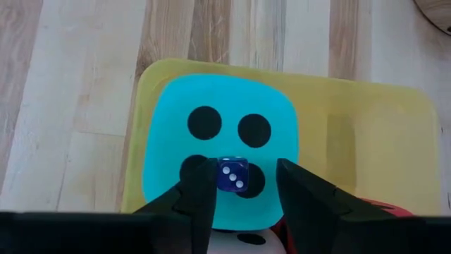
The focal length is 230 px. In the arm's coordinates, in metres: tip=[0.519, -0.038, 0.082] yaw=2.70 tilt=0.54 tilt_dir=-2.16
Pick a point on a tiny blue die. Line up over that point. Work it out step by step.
Tiny blue die: pixel (231, 174)
Where the gripper would land: (248, 166)
Gap right in the image ≈ -0.008 m
Gap up in the image ≈ -0.004 m
Image right, in the arm's axes = (cos(yaw), sin(yaw)) = (cos(2.70), sin(2.70)) = (-0.904, 0.427)
Image up, in the arm's axes = (-sin(yaw), cos(yaw)) = (-0.427, -0.904)
Move = gap right * image right + gap up * image up = -0.008 * (-0.904, 0.427) + (-0.004) * (-0.427, -0.904) = (0.009, 0.000) m
New position = tip + move = (0.519, -0.038) + (0.009, 0.000) = (0.528, -0.038) m
Length of the move = sqrt(0.009^2 + 0.000^2) = 0.009 m
Lined up to begin with (within 0.02 m)? 0.009 < 0.02, so yes
